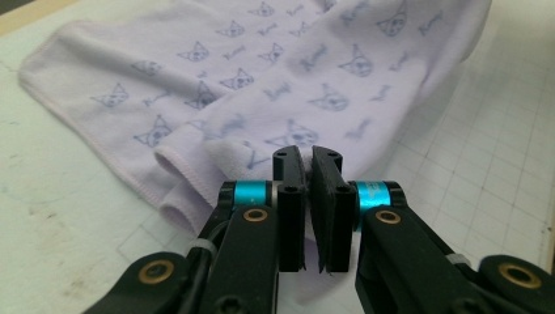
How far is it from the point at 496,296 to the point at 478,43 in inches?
14.52

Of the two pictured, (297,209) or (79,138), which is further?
(79,138)

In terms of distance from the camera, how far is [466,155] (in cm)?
24.0

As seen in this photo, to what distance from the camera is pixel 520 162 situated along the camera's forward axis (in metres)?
0.239

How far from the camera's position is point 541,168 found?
23.7 cm

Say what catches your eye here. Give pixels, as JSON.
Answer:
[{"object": "towel", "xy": [295, 79]}]

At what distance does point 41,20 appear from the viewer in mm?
303

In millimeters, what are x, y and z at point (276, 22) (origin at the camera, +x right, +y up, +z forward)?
(-1, 153, 322)

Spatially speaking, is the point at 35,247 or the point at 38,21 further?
the point at 38,21

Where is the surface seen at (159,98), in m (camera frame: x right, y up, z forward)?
(-0.105, 0.052, 0.251)

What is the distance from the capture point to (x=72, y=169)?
211 millimetres

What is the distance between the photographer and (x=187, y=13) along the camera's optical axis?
32.0 centimetres

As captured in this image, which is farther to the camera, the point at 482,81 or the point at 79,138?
the point at 482,81

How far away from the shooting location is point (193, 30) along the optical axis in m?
0.304

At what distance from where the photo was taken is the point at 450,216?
209 millimetres

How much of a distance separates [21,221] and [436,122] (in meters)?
0.332

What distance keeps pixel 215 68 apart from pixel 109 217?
161mm

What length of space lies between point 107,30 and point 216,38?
0.115 metres
